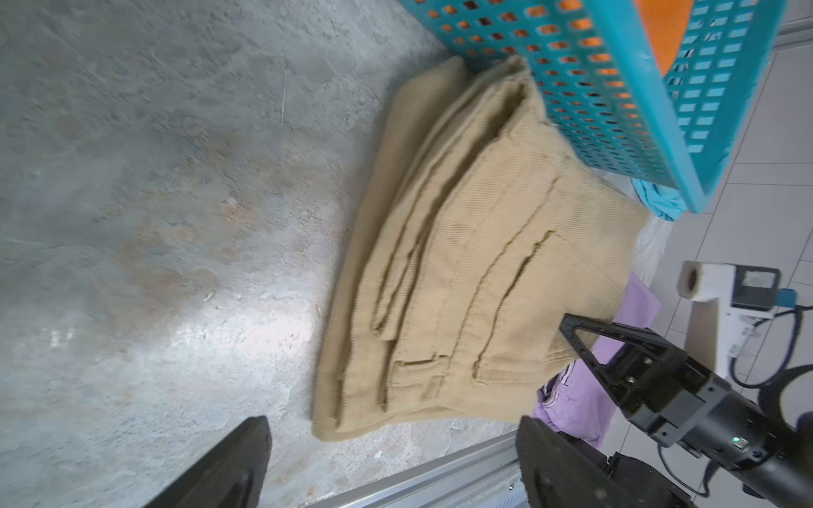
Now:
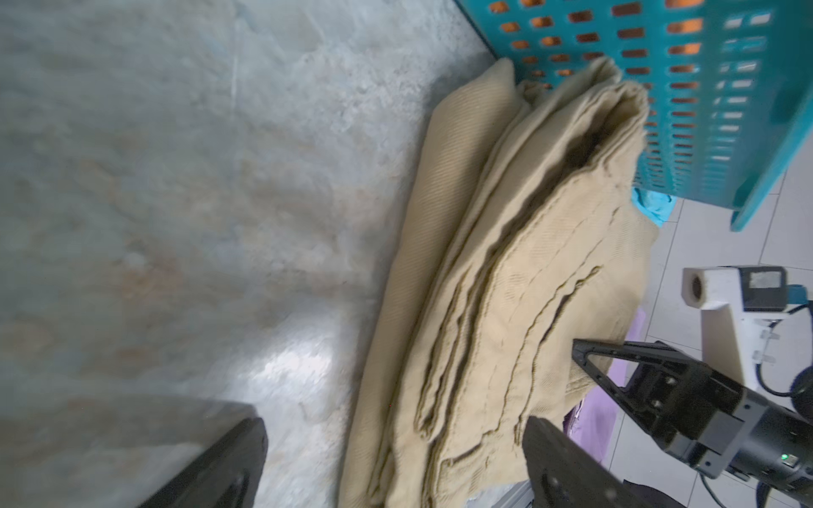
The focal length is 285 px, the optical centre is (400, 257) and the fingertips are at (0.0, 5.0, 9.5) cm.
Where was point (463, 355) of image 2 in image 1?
[412, 281]
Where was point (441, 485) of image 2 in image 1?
[393, 378]
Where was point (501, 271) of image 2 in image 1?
[442, 219]
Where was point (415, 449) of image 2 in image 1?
[370, 342]
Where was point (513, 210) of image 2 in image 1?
[447, 172]
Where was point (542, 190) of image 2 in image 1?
[470, 157]
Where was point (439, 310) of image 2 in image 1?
[388, 240]
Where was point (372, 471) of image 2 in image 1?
[337, 353]
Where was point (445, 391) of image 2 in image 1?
[396, 305]
